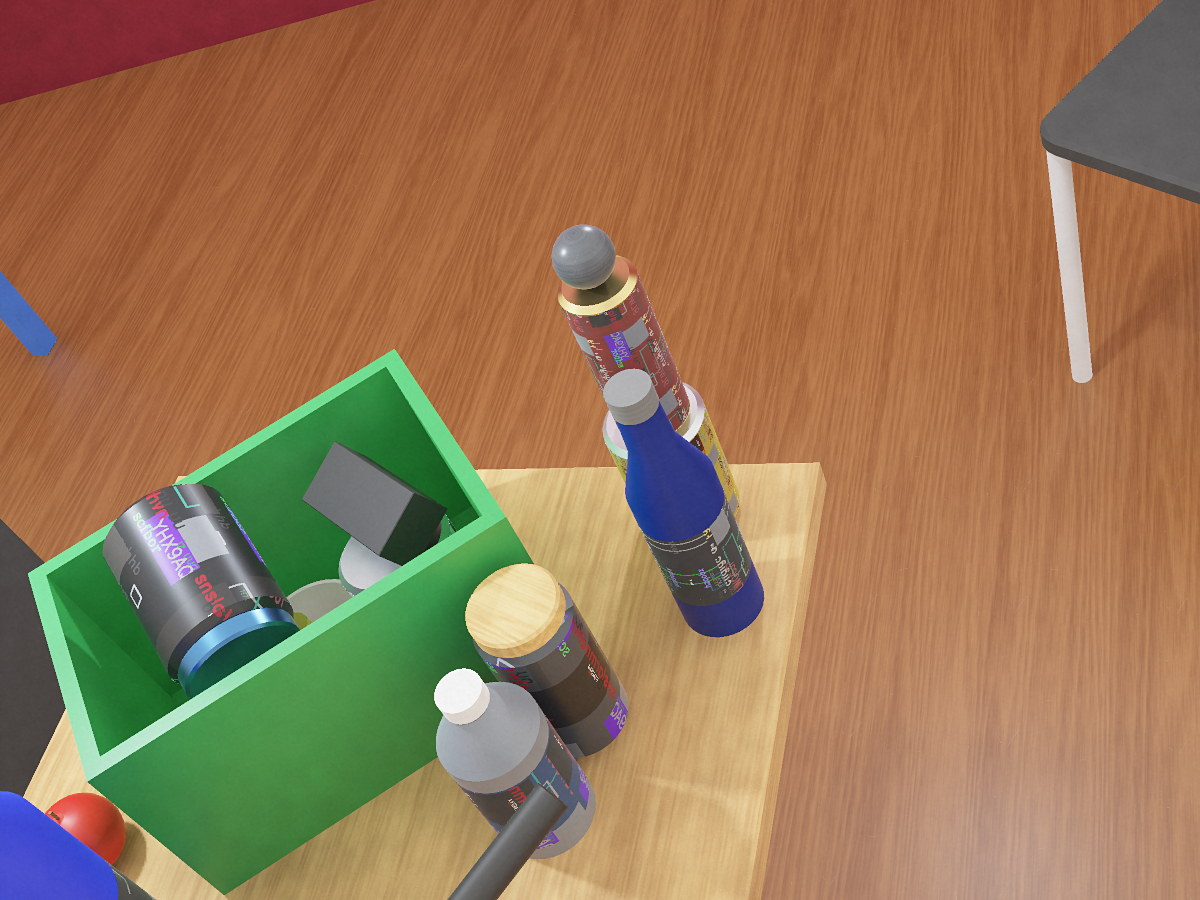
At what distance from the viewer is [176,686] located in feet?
3.746

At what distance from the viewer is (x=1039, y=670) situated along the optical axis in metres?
1.863

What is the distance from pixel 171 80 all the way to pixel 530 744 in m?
3.041

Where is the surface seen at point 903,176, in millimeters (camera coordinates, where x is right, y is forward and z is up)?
(520, 2526, 469)

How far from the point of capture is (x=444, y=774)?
40.27 inches

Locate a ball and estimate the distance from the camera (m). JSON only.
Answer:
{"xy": [583, 256], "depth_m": 0.893}

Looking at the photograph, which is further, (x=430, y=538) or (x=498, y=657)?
(x=430, y=538)

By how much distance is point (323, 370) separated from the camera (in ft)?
8.795

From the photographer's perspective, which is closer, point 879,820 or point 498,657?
point 498,657

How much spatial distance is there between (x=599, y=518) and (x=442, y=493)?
0.126 metres

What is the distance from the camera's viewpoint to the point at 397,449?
1103 mm

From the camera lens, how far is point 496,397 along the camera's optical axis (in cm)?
249.3

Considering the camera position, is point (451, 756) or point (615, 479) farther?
point (615, 479)

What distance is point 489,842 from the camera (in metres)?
0.978

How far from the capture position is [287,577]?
1.128 metres

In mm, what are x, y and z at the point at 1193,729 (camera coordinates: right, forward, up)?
(706, 1753, -332)

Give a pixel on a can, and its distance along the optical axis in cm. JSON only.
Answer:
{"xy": [624, 335], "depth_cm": 92.9}

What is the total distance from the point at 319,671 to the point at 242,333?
6.553 feet

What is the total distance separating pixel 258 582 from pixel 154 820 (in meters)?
0.166
